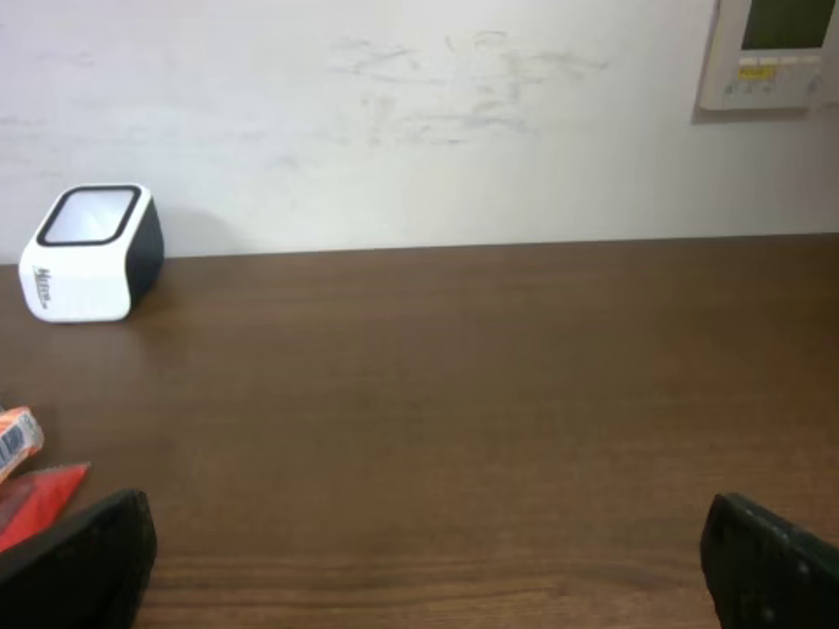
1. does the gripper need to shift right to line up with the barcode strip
no
